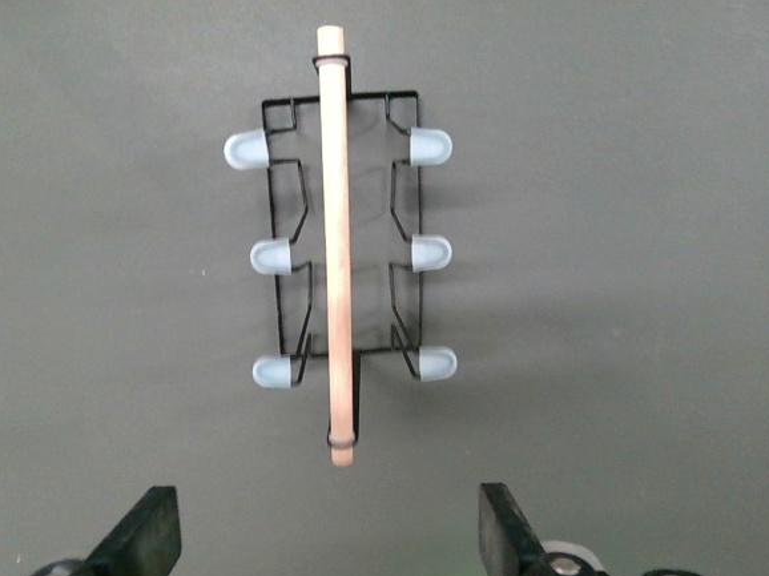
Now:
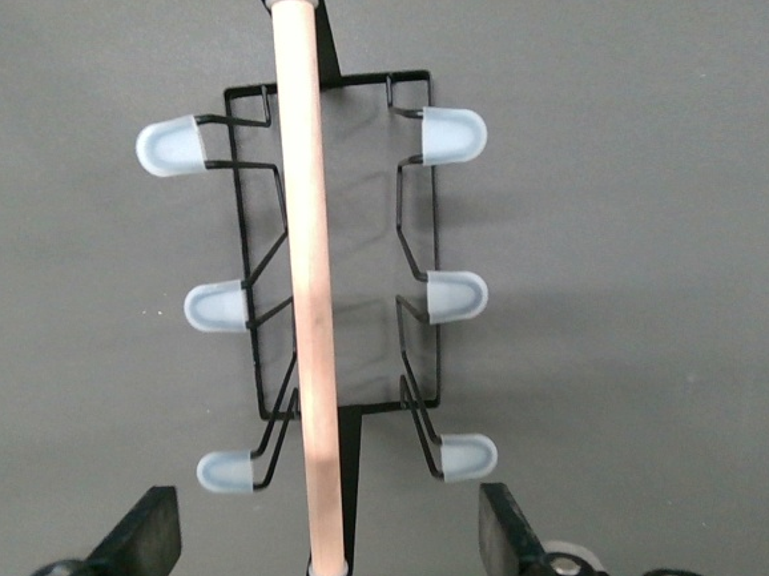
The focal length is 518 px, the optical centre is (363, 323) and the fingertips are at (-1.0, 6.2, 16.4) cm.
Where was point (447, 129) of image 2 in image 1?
[427, 143]
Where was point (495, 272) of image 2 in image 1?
[465, 245]
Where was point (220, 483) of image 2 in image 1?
[268, 379]
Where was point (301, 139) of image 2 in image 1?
[335, 165]
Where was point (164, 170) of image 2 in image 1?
[241, 166]
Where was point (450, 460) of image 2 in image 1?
[425, 366]
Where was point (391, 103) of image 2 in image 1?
[388, 115]
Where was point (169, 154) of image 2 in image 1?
[245, 155]
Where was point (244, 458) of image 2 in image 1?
[285, 361]
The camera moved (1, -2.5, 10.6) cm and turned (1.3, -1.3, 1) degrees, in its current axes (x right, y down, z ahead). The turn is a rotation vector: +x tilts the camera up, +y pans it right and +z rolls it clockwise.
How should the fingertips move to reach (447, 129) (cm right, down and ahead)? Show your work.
In image 1: (427, 143)
Lens distortion: small
With the camera's turn undone = (427, 143) rotated by (-1.3, 1.3, -1) degrees = (435, 154)
Shift in y = 154 - 129 = 25 px
Pixels from centre = 154 - 323 = -169 px
Depth = (focal length * move down - pixels from centre * move ahead) / shift = (518 * (-2.5) - (-169) * 10.6) / 25 = (-1295 - (-1791.4)) / 25 = 496.4 / 25 = 19.9 cm
Right of the camera = (x - centre x) * depth / focal length = (447 - 363) * 19.9 / 518 = 3.2 cm
Down from the camera = (y - centre y) * depth / focal length = (129 - 323) * 19.9 / 518 = -7.5 cm
From the fingertips = (right, down, depth) - fingertips = (3.2, -7.5, 19.9) - (-1.0, 6.2, 16.4) = (4.2, -13.7, 3.5) cm
Between the fingers? no
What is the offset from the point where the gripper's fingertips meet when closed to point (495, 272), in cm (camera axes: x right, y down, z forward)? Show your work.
In image 1: (465, 245)
Lens distortion: small
With the camera's turn undone = (465, 245) rotated by (-1.3, 1.3, -1) degrees = (476, 255)
Shift in x = 476 - 495 = -19 px
Pixels from centre = 476 - 363 = 113 px
Depth = (focal length * move right - pixels from centre * move ahead) / shift = (518 * 1 - 113 * 10.6) / (-19) = (518 - 1197.8) / (-19) = -679.8 / (-19) = 35.8 cm
Right of the camera = (x - centre x) * depth / focal length = (495 - 363) * 35.8 / 518 = 9.1 cm
Down from the camera = (y - centre y) * depth / focal length = (272 - 323) * 35.8 / 518 = -3.5 cm
From the fingertips = (right, down, depth) - fingertips = (9.1, -3.5, 35.8) - (-1.0, 6.2, 16.4) = (10.1, -9.7, 19.4) cm
Between the fingers? no
